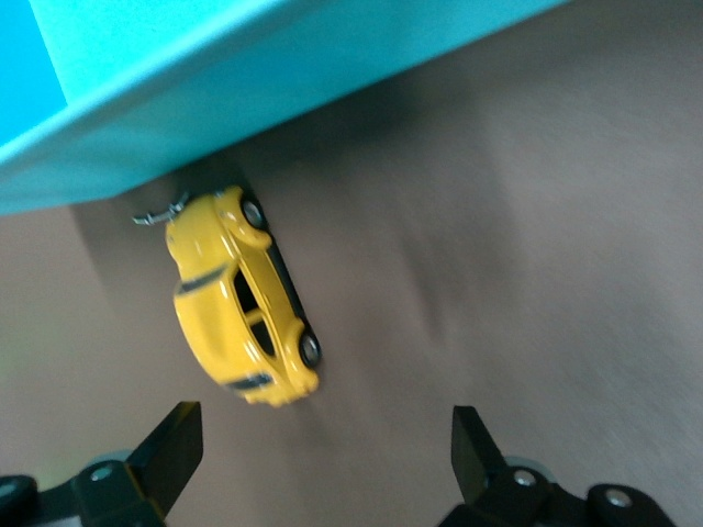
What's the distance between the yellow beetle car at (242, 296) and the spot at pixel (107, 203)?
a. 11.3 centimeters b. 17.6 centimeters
a. 11.3 centimeters
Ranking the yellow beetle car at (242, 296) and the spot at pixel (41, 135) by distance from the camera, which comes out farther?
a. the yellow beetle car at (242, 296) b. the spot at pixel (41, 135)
a. the yellow beetle car at (242, 296)
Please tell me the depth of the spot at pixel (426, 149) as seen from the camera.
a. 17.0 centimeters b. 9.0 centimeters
a. 17.0 centimeters
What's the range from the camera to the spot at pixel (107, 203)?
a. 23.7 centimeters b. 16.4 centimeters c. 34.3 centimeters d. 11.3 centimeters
a. 23.7 centimeters
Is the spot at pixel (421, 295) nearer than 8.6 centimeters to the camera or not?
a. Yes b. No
b. No
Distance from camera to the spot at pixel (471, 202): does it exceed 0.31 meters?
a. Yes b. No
b. No
